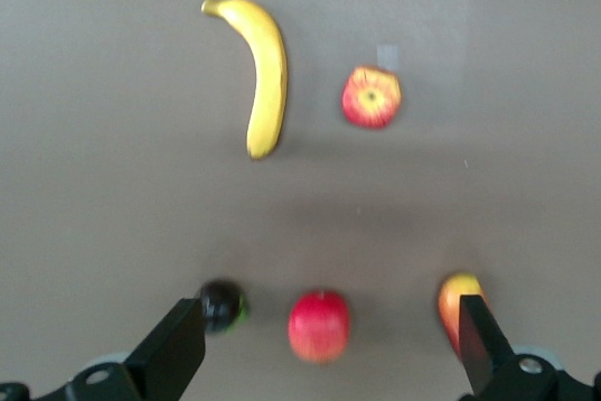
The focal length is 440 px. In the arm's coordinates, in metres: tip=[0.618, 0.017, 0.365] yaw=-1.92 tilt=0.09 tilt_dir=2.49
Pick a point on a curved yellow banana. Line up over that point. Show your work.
Curved yellow banana: pixel (254, 25)
Spot straight below the gripper: (361, 141)
Error right in the picture ≈ -0.118 m
Error up in the picture ≈ 0.139 m
Picture right, in the arm's axes = (cos(yaw), sin(yaw)) = (cos(-1.92), sin(-1.92)) = (-0.342, -0.940)
Picture up, in the arm's axes = (-sin(yaw), cos(yaw)) = (0.940, -0.342)
Move = error right × picture right + error up × picture up = -0.118 × (-0.342, -0.940) + 0.139 × (0.940, -0.342) = (0.171, 0.063) m
New position = tip + move = (0.618, 0.017) + (0.171, 0.063) = (0.789, 0.080) m
Length of the move = √(0.171² + 0.063²) = 0.182 m
Lined up before moving (within 0.02 m)? 0.182 ≥ 0.02, so no
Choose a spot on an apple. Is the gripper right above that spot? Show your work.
Apple: pixel (319, 319)
Spot straight below the gripper: (361, 141)
Error right in the picture ≈ -0.052 m
Error up in the picture ≈ -0.205 m
Picture right, in the arm's axes = (cos(yaw), sin(yaw)) = (cos(-1.92), sin(-1.92)) = (-0.342, -0.940)
Picture up, in the arm's axes = (-sin(yaw), cos(yaw)) = (0.940, -0.342)
Move = error right × picture right + error up × picture up = -0.052 × (-0.342, -0.940) + (-0.205) × (0.940, -0.342) = (-0.175, 0.119) m
New position = tip + move = (0.618, 0.017) + (-0.175, 0.119) = (0.443, 0.136) m
Length of the move = √((-0.175)² + 0.119²) = 0.212 m
Lined up (within 0.02 m)? 0.212 ≥ 0.02, so no
